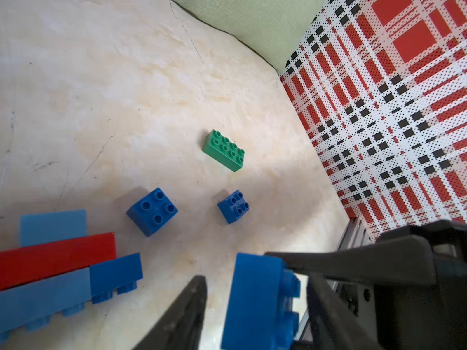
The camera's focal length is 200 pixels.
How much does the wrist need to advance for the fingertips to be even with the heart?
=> 0.020 m
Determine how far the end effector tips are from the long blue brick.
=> 0.020 m
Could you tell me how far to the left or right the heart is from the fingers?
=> left 0.130 m
